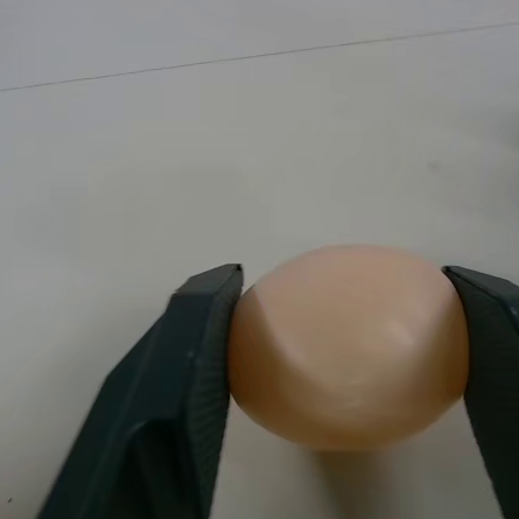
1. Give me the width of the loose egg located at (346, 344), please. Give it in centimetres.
roughly 4.3 centimetres
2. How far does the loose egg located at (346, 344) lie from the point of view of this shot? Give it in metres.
That's 0.077 metres.
